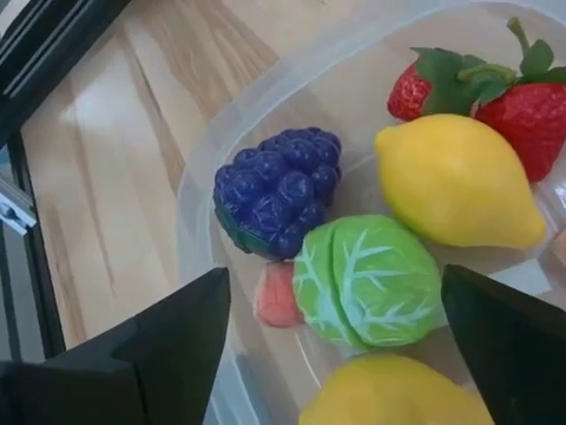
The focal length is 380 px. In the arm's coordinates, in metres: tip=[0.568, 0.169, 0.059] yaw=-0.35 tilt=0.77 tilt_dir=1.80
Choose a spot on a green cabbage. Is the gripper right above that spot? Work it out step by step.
Green cabbage: at (368, 281)
Spot straight below the gripper: (354, 283)
Offset right in the image ≈ 0.005 m
Offset up in the image ≈ 0.001 m
Image right, in the arm's axes = (cos(yaw), sin(yaw)) = (cos(-0.35), sin(-0.35)) = (0.939, -0.343)
Image up, in the arm's axes = (-sin(yaw), cos(yaw)) = (0.343, 0.939)
Move = offset right × image right + offset up × image up = 0.005 × (0.939, -0.343) + 0.001 × (0.343, 0.939) = (0.005, -0.001) m
Target = tip + move = (0.568, 0.169) + (0.005, -0.001) = (0.573, 0.168) m
Distance to move = √(0.005² + (-0.001)²) = 0.005 m
Lined up (within 0.02 m)? 0.005 < 0.02, so yes
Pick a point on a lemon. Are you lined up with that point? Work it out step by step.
Lemon: at (459, 178)
Spot straight below the gripper: (354, 283)
Offset right in the image ≈ 0.033 m
Offset up in the image ≈ 0.031 m
Image right, in the arm's axes = (cos(yaw), sin(yaw)) = (cos(-0.35), sin(-0.35)) = (0.939, -0.343)
Image up, in the arm's axes = (-sin(yaw), cos(yaw)) = (0.343, 0.939)
Move = offset right × image right + offset up × image up = 0.033 × (0.939, -0.343) + 0.031 × (0.343, 0.939) = (0.042, 0.018) m
Target = tip + move = (0.568, 0.169) + (0.042, 0.018) = (0.610, 0.187) m
Distance to move = √(0.042² + 0.018²) = 0.046 m
Lined up (within 0.02 m)? 0.046 ≥ 0.02, so no
